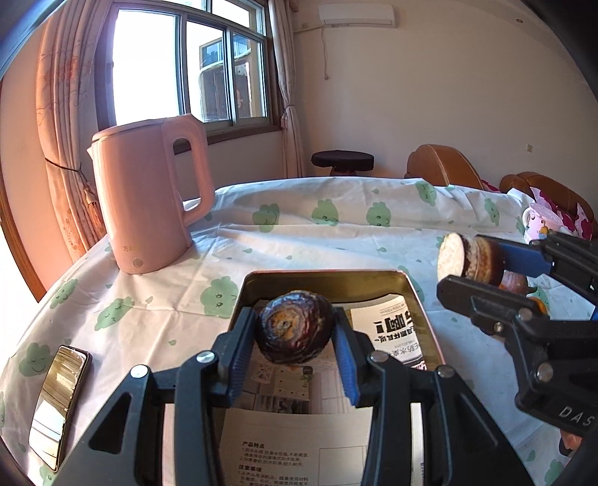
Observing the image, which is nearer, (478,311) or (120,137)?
(478,311)

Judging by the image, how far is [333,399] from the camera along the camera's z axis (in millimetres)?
144

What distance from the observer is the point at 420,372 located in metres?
0.069

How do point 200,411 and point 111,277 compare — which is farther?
point 111,277

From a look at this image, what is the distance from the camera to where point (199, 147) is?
0.278 m

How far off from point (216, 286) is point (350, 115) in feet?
8.070

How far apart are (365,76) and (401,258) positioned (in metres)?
2.446

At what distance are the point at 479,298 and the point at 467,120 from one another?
2.722 m

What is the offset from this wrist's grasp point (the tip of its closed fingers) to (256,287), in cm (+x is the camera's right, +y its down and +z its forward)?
(-3.4, -0.4, 8.8)

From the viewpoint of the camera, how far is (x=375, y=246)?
31.6 centimetres

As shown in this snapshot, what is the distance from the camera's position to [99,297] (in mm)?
242

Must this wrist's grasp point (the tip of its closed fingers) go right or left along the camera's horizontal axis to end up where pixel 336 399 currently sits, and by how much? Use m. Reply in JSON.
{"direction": "right", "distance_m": 0.033}

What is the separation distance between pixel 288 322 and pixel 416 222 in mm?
348

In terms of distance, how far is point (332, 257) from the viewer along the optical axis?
291mm

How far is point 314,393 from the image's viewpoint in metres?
0.150

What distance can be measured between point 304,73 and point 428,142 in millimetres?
1538

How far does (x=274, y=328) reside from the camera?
4.12 inches

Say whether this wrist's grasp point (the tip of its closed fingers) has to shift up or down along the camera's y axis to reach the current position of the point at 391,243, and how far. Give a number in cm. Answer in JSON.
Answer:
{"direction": "up", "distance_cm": 5.4}

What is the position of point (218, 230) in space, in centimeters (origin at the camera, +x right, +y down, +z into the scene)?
(-12.3, -4.2, 36.2)

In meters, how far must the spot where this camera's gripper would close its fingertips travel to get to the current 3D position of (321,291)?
0.100

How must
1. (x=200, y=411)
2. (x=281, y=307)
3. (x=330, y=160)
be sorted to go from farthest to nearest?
1. (x=330, y=160)
2. (x=281, y=307)
3. (x=200, y=411)

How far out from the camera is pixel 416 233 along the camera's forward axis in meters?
0.338

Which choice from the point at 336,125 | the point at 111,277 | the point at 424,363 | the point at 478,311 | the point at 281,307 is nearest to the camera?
the point at 478,311

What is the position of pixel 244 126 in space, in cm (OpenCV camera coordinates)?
(-37.9, -102.7, 158.8)

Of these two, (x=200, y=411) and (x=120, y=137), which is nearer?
(x=200, y=411)

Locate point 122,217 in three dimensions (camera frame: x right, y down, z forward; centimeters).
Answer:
(-23.4, -5.3, 24.7)

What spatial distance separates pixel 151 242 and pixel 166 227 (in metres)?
0.031
